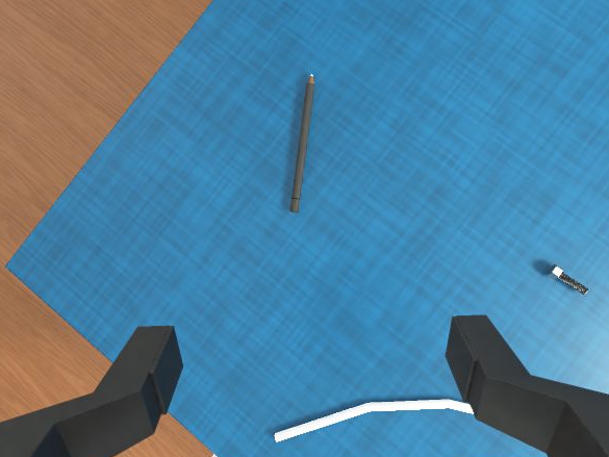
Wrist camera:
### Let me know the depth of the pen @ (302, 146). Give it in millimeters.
323 millimeters

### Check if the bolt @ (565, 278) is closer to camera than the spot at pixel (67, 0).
yep

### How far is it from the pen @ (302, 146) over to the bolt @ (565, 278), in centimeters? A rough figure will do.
22 centimeters

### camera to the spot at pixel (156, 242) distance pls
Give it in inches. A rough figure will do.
13 inches

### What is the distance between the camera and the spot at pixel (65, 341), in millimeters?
1195 millimeters

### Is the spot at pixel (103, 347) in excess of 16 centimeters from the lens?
yep

